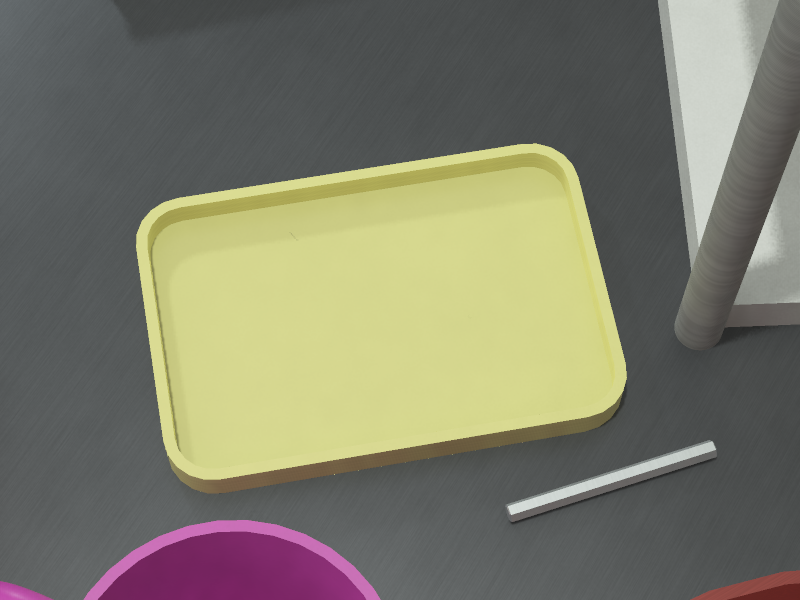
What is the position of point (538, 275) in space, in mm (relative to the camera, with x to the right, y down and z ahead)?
(43, -8, 598)

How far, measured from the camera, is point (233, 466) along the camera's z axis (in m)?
0.56

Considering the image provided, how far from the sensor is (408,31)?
0.64 meters

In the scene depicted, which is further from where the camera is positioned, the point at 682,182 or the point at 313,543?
the point at 682,182

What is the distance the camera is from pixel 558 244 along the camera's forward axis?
1.976 ft

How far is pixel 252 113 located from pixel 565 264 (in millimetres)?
114

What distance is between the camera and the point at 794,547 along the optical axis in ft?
1.85

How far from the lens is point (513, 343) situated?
1.928 ft

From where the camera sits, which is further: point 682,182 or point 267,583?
point 682,182

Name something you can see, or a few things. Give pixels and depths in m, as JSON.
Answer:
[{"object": "tray", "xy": [376, 317], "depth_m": 0.591}]

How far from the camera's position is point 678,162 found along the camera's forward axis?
0.62 meters

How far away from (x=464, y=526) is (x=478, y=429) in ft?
0.09

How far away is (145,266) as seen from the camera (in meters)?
0.59

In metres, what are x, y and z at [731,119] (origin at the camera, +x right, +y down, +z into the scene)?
(0.104, -0.057, 0.607)

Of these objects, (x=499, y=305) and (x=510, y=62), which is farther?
(x=510, y=62)

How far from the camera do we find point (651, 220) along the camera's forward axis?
61.0 cm

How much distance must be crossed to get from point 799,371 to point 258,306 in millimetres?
166

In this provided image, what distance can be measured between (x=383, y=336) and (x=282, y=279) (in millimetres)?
37
